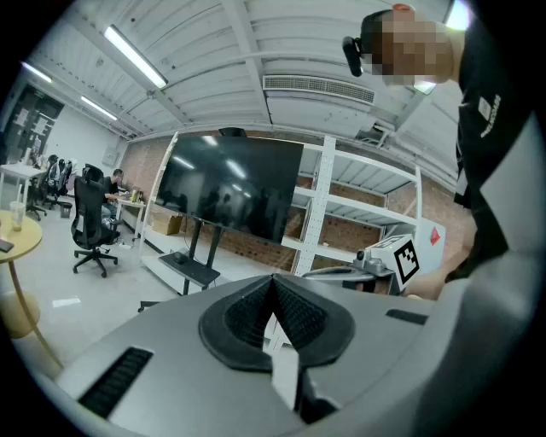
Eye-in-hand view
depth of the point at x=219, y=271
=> ~1.017 m
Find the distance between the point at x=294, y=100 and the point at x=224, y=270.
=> ~1.999 m
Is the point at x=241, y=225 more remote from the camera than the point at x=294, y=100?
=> no
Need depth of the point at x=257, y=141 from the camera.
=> ~0.869 m
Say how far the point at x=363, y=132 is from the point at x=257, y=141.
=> ~1.572 m
